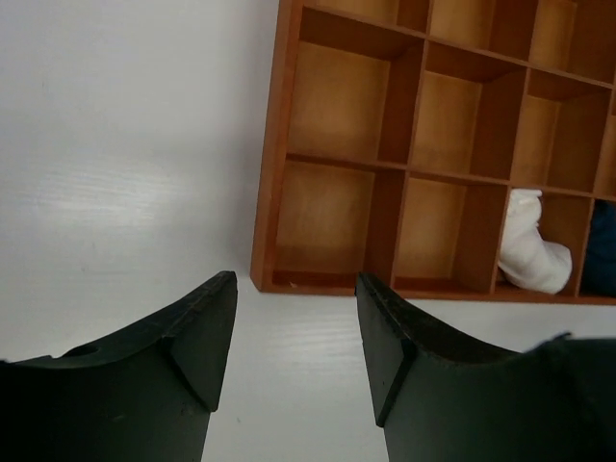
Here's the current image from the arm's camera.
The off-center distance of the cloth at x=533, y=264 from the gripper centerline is 17.8 centimeters to the right.
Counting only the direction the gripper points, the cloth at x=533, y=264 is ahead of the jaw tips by 8.3 centimeters.
